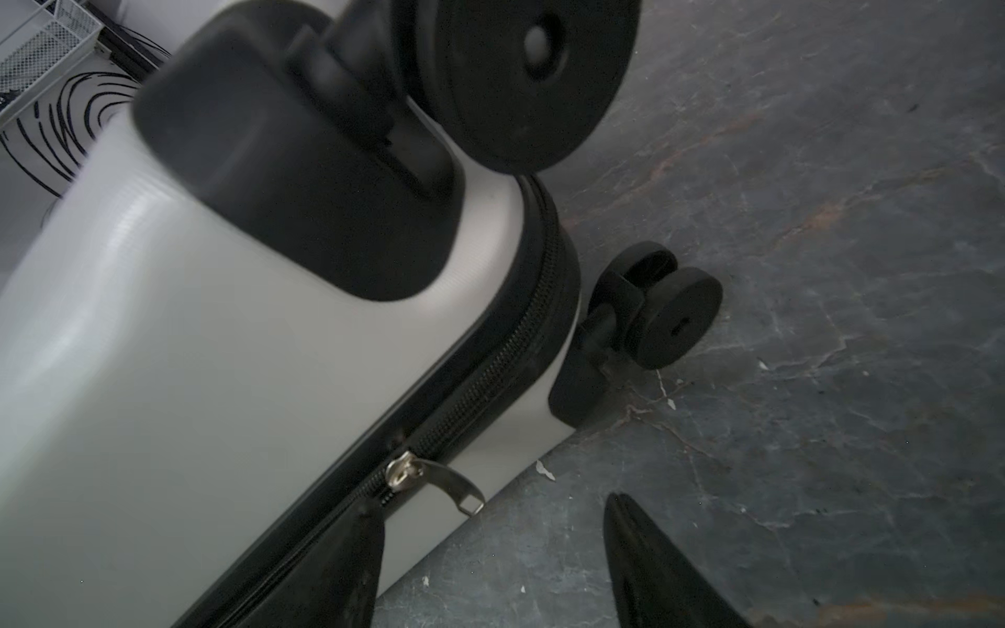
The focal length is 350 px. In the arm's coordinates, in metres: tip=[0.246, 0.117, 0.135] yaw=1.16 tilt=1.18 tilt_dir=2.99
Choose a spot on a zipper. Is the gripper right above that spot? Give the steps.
Zipper: at (489, 370)
Where the gripper would land: (622, 553)
Gap right in the picture ≈ -0.004 m
Gap up in the picture ≈ 0.042 m
Picture right, in the arm's axes = (cos(yaw), sin(yaw)) = (cos(1.16), sin(1.16)) = (0.399, 0.917)
Picture up, in the arm's axes = (-sin(yaw), cos(yaw)) = (-0.917, 0.399)
Move = gap right · picture right + gap up · picture up = -0.004 · (0.399, 0.917) + 0.042 · (-0.917, 0.399) = (-0.040, 0.013) m
New position = tip + move = (0.246, 0.117) + (-0.040, 0.013) = (0.206, 0.130) m
Distance to move = √((-0.040)² + 0.013²) = 0.042 m
Lined up (within 0.02 m)? 0.042 ≥ 0.02, so no
